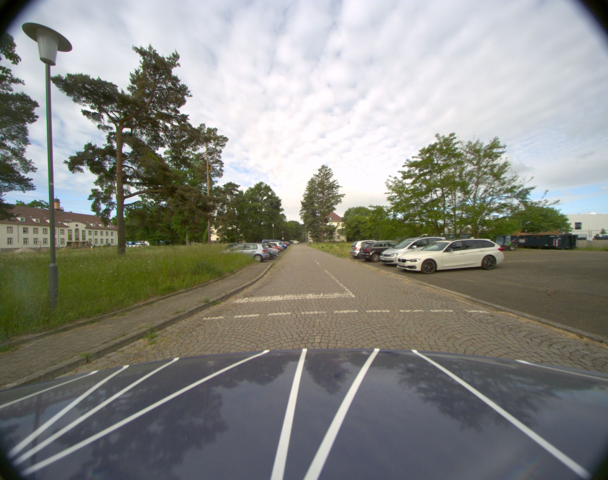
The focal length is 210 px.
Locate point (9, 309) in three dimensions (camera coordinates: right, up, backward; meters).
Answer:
(-5.35, -1.21, -3.87)

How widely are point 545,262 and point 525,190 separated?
8653 mm

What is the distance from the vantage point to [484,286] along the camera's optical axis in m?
7.31

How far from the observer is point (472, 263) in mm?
9282

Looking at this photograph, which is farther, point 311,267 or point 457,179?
point 457,179

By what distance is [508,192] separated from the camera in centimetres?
1716

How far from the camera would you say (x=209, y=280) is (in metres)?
7.93

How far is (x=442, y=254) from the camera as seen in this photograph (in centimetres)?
925

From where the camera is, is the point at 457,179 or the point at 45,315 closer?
the point at 45,315

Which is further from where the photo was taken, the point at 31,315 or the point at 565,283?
the point at 565,283

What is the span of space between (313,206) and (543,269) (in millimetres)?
71789

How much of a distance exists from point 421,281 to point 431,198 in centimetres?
1403

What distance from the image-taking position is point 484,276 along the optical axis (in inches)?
343

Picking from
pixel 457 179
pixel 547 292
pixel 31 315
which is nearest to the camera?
pixel 31 315

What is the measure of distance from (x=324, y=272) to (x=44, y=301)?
9.32m

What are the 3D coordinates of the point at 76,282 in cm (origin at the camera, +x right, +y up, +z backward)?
(-572, -101, -534)

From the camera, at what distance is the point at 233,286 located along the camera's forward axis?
791 centimetres

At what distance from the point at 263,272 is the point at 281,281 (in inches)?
94.3

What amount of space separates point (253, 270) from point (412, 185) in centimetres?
1533

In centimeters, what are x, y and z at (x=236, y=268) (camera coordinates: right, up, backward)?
(-357, -137, -1113)

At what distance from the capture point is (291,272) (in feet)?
37.9

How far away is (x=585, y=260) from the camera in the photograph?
11.4 metres

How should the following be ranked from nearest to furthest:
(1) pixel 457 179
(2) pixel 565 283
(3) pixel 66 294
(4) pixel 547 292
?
(3) pixel 66 294 → (4) pixel 547 292 → (2) pixel 565 283 → (1) pixel 457 179
